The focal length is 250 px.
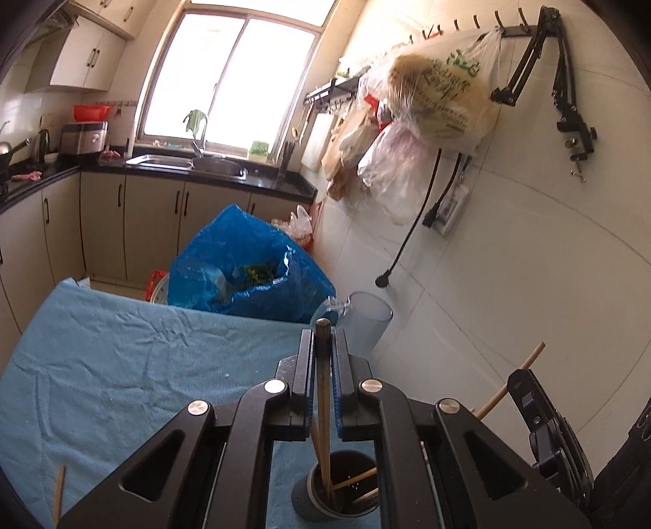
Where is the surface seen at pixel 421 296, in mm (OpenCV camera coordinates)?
(224, 54, 542)

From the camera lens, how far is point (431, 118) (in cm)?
36.7

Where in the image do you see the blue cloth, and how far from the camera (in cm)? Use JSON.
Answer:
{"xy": [121, 366], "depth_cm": 27.2}

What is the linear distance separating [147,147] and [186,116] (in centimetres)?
42.3

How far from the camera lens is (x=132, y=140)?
1.073 metres

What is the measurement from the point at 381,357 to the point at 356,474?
17.41 inches

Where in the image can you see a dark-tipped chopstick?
(324, 407)

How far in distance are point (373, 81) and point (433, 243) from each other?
0.385m

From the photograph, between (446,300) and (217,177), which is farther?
(217,177)

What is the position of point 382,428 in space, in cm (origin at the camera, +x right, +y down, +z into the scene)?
(1.8, 4.6, 6.3)

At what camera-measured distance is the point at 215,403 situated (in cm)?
30.3

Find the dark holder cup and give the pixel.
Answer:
[337,494]

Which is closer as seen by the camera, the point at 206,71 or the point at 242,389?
the point at 242,389

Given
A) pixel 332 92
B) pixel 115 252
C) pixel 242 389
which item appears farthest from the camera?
pixel 115 252

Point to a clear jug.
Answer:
[366,325]

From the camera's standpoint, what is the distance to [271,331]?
18.96 inches

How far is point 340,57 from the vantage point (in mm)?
1341

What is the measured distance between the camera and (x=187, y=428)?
5.7 centimetres

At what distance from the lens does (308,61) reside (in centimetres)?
136.6

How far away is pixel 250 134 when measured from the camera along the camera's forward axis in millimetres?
1585

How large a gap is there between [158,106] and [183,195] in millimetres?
990
